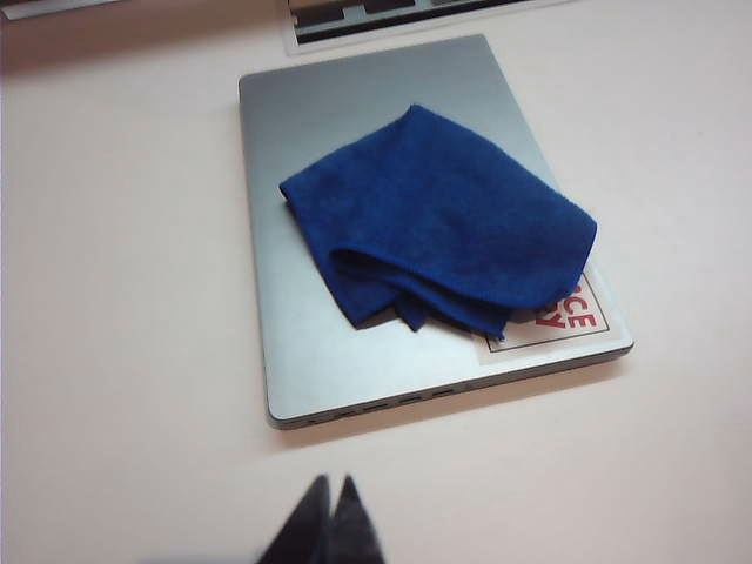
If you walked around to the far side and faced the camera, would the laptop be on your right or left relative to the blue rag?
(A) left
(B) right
B
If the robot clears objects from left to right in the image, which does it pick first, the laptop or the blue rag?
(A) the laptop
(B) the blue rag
A
